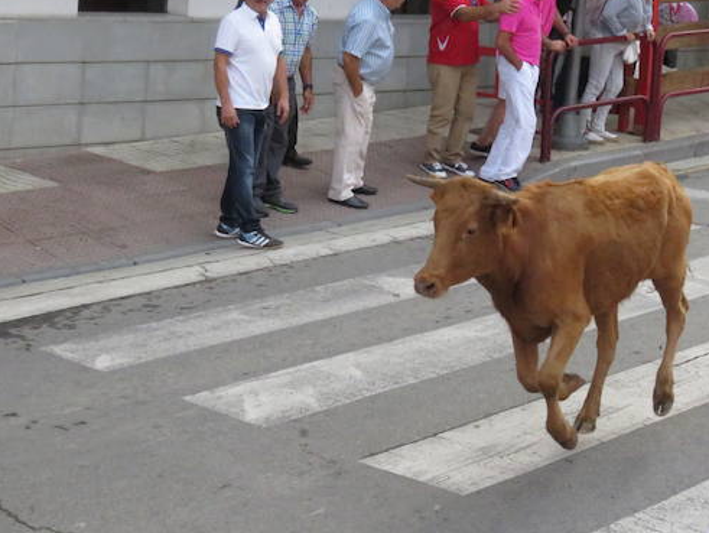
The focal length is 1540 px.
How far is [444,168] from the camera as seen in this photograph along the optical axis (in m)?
13.9

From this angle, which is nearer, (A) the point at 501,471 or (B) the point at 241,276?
(A) the point at 501,471

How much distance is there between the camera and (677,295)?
26.4 feet

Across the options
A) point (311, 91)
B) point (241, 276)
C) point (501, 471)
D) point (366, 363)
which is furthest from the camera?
point (311, 91)

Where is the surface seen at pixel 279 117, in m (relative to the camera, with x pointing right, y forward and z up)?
(-0.57, 11.73, 1.13)

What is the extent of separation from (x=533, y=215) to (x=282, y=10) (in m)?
5.87

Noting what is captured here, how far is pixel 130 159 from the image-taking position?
13.8 metres

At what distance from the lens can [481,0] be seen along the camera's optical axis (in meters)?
13.5

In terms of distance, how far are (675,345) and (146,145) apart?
7.53 m

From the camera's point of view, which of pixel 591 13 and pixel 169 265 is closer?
pixel 169 265

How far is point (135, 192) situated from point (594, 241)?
616 centimetres

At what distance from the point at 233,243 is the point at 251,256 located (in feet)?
1.17

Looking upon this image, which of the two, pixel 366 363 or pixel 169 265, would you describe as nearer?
pixel 366 363

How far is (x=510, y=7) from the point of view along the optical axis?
12976 millimetres

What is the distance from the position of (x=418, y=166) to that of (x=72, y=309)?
17.3 feet

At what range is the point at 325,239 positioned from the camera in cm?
1179

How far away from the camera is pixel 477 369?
28.5 ft

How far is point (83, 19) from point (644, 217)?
7.73 metres

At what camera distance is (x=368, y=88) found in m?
12.7

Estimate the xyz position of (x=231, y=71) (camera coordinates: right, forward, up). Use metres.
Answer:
(-0.89, 11.10, 1.41)

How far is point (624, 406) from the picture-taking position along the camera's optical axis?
8211 millimetres

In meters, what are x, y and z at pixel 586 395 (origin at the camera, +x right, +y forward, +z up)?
(1.16, 7.79, -0.64)

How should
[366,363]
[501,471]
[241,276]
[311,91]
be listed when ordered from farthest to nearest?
[311,91] > [241,276] > [366,363] > [501,471]
